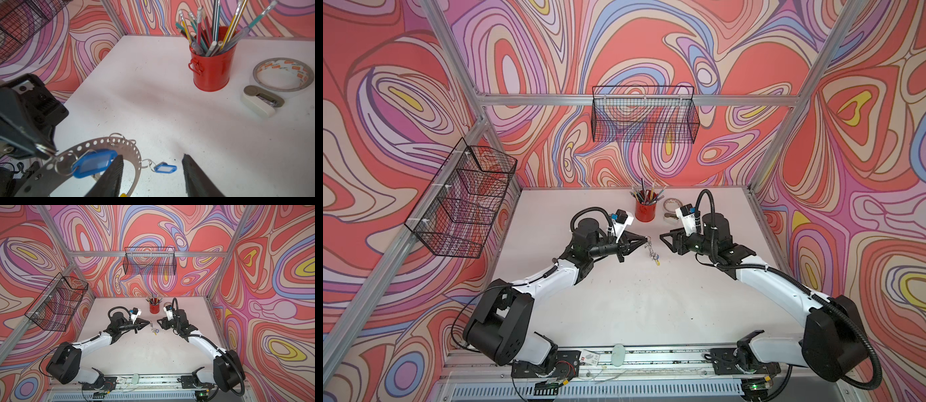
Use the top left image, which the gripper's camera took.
Q: how much deeper in the frame is the point at <91, 74> than the stapler at pixel <261, 102>
[cm] A rough figure will do. Digits only.
A: 41
Q: Find the distance between the point at <162, 124> and the camera. [cm] A rough figure will do. Digits only.
A: 31
Q: Which is closer to the camera if you compare the point at <59, 41> and the point at <91, 122>?
A: point at <91, 122>
Q: Of the two, the point at <27, 78> and the point at <281, 104>, which is closest to the camera?
A: point at <27, 78>
Q: How far apart, point to point, are the point at <59, 41> and the stapler at pixel <261, 102>? [cm] A rough figure will do. Digits only.
A: 79
